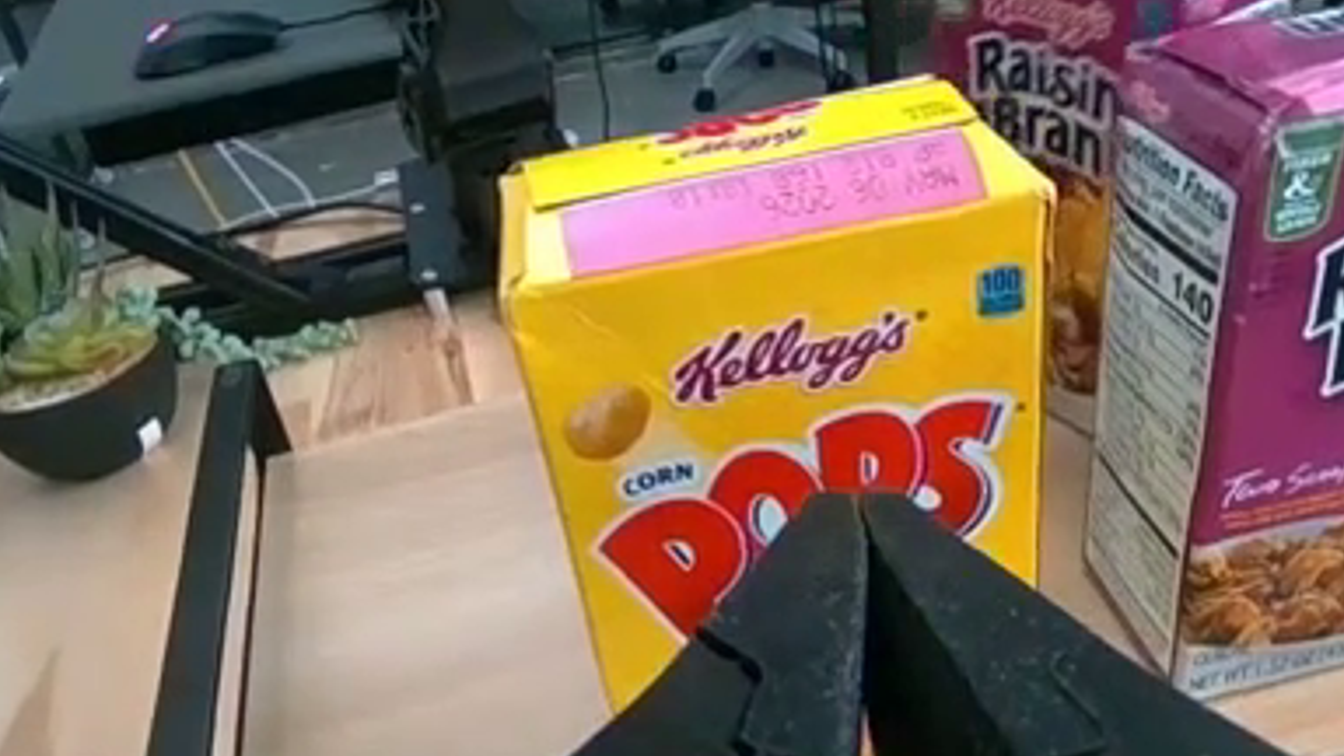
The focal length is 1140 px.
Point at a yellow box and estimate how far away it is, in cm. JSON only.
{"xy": [792, 376], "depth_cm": 15.7}
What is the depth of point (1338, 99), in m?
0.164
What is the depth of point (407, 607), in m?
0.271
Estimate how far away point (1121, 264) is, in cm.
20.6
